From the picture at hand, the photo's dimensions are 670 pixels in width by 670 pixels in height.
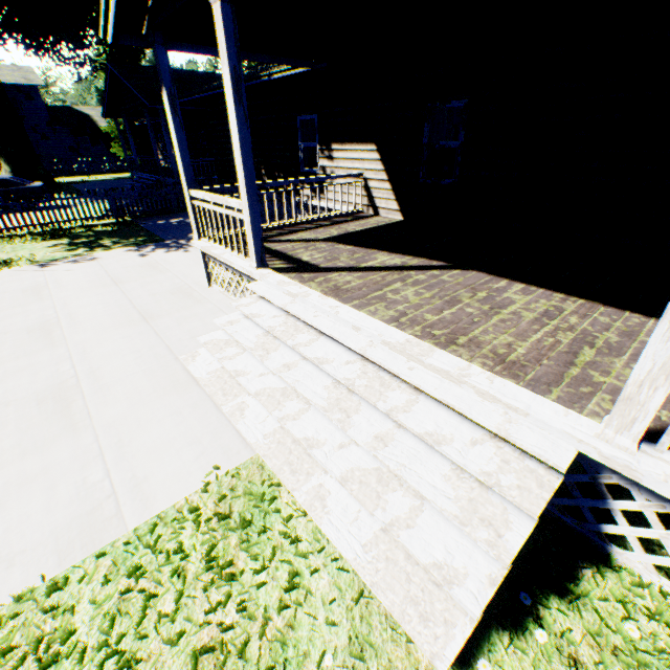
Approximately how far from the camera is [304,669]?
2133 millimetres

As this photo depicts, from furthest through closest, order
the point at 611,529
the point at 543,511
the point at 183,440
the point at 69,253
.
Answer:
the point at 69,253 → the point at 183,440 → the point at 543,511 → the point at 611,529

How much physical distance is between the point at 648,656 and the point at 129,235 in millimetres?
14996

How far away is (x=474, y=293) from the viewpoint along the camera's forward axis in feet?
15.5

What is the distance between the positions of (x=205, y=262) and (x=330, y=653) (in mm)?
7040

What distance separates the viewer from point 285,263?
6.04m

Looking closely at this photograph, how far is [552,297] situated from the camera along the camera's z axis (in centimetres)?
457

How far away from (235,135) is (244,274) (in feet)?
7.53

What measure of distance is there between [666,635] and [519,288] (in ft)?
12.4

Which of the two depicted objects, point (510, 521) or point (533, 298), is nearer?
point (510, 521)

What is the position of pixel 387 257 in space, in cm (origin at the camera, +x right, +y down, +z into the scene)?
(99, -146, 625)

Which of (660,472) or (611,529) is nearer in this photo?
(660,472)

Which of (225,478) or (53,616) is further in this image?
(225,478)

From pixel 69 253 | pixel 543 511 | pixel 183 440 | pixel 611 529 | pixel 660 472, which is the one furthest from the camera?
pixel 69 253

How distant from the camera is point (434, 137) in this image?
35.4ft

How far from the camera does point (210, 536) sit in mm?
2844

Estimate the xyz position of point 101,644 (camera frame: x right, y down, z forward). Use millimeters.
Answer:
(-1554, 2054, 2225)

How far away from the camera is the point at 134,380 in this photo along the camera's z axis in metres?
4.75

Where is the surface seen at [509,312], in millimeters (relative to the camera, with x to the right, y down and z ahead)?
(2193, -283, 4215)

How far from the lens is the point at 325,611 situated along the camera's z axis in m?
2.39

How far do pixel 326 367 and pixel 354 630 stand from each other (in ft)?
7.02

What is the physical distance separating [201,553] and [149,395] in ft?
8.02

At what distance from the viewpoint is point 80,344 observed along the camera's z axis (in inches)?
221
